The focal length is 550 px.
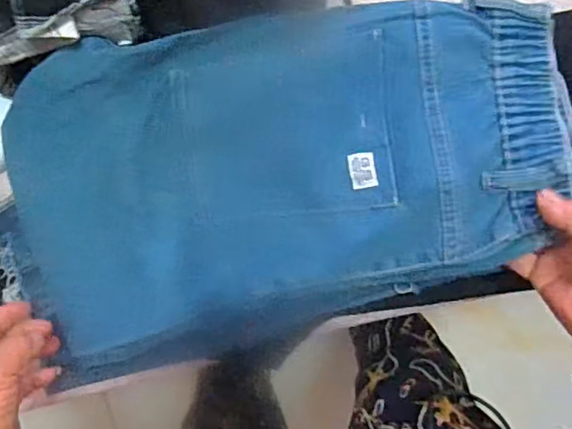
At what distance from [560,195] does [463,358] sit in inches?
30.26

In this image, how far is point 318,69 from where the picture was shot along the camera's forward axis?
1.493 feet

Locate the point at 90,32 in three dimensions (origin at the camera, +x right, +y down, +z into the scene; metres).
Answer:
(-0.153, -0.143, 0.402)

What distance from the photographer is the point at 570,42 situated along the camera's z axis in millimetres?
503

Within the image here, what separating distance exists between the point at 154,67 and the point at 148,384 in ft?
3.217

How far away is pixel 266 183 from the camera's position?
47.0cm

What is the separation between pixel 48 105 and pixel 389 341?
471mm

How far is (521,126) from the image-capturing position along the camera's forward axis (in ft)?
1.455

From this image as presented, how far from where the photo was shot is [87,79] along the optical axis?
0.425 m

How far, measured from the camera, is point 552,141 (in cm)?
43.7

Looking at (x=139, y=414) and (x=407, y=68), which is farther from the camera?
(x=139, y=414)

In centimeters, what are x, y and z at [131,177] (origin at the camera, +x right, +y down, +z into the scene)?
(-13.3, -3.2, 45.3)

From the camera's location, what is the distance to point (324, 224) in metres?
0.477

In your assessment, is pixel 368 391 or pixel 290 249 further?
pixel 368 391

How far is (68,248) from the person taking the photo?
451 millimetres

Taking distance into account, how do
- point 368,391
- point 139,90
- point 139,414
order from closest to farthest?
point 139,90 < point 368,391 < point 139,414

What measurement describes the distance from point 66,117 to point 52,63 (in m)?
0.046

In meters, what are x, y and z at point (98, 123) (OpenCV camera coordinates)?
(-0.158, -0.077, 0.438)

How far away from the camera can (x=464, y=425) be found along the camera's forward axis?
0.560 m

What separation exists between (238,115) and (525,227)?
0.763 ft

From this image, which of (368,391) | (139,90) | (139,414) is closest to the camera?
(139,90)

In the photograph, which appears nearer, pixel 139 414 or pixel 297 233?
pixel 297 233

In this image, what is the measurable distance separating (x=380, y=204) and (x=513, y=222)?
0.309ft
